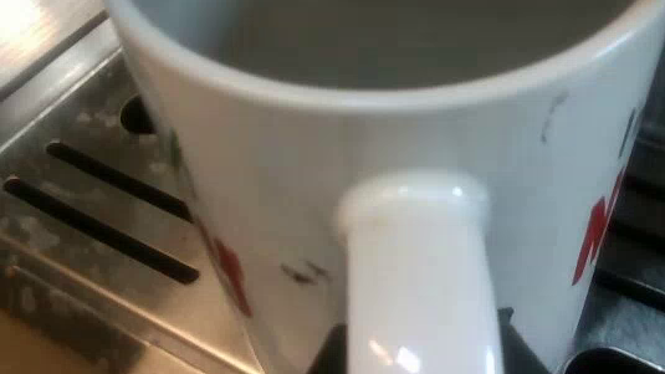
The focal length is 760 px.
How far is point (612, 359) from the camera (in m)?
0.172
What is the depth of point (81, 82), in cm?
24.3
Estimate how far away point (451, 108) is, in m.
0.088
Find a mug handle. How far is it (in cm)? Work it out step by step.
Pixel: (421, 318)
Edge pixels: (345, 341), (499, 336)
Apparent span = sqrt((499 - 345)^2 + (341 - 336)^2) = 154 px
Physical span: about 1.7 cm
Distance from the camera = focal length * physical span / apparent span = 760 * 1.7 / 154 = 8.4 cm
